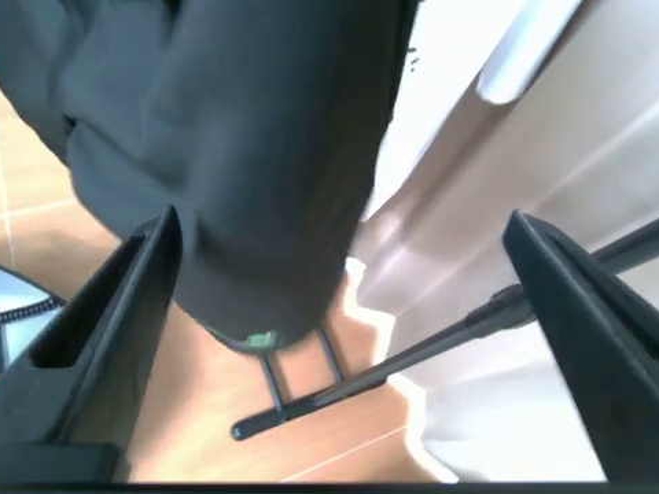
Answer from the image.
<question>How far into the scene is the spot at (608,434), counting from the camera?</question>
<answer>103 mm</answer>
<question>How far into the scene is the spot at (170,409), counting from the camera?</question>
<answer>996 mm</answer>
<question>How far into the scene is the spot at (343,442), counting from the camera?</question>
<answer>1066 mm</answer>
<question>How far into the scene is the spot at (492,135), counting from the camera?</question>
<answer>580 mm</answer>
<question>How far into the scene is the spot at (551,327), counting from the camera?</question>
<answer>121 mm</answer>
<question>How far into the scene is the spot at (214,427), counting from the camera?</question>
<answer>1001 mm</answer>
